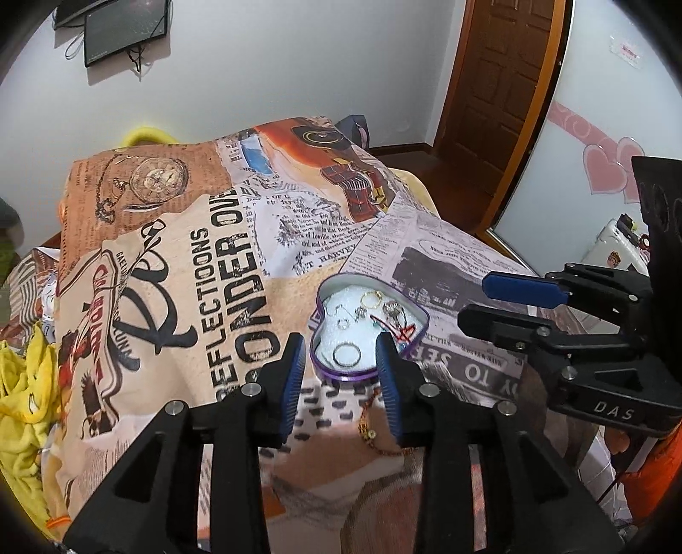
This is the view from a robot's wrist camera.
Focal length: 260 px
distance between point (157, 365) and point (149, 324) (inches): 2
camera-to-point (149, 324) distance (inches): 8
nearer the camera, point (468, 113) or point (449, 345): point (449, 345)
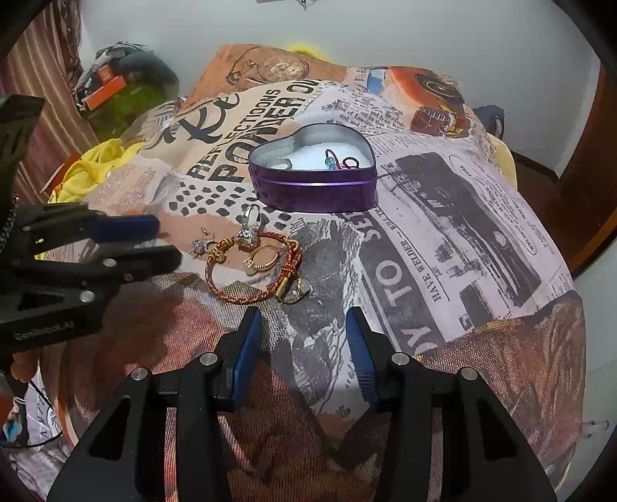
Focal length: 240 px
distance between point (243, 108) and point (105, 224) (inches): 10
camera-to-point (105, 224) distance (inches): 5
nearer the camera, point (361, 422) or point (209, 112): point (361, 422)
